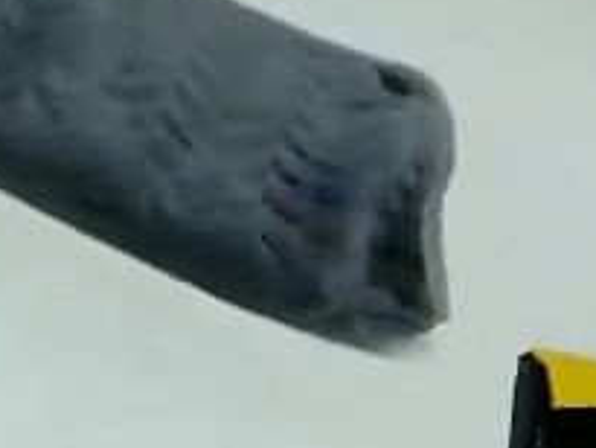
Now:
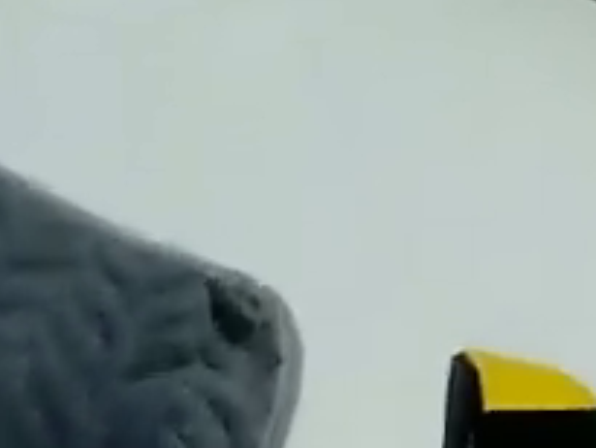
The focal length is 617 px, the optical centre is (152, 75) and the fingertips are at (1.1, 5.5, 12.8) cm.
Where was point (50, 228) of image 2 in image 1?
[268, 26]
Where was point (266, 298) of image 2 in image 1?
[414, 72]
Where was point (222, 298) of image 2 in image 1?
[386, 72]
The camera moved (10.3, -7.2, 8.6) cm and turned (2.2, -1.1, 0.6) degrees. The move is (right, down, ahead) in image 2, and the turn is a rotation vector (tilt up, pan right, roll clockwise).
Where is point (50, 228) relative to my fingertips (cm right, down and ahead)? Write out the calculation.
Match in image 1: (268, 26)
Lens distortion: small
Corrected for the turn = (268, 26) rotated by (-2.2, 1.1, -0.6) degrees = (280, 48)
Parallax in x = 280 - 50 = 230 px
Pixels from centre = 280 - 152 = 128 px
Depth = (focal length * move right - pixels from centre * move ahead) / parallax = (617 * 10.3 - 128 * 8.6) / 230 = (6355.1 - 1100.8) / 230 = 5254.3 / 230 = 22.8 cm
Right of the camera: about -3.9 cm
Down from the camera: about 5.9 cm
Offset = (right, down, depth) - fingertips = (-3.9, 5.9, 22.8) - (1.1, 5.5, 12.8) = (-5.0, 0.4, 10.0) cm
Would closing now pinch that exact spot? no
